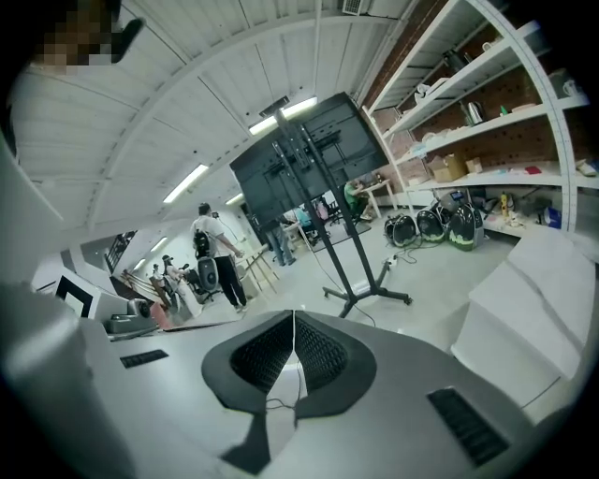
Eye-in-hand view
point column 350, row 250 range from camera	2.4 m
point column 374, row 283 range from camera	1.0 m
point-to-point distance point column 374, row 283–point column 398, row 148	2.6 m
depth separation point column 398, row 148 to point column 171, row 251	1.8 m
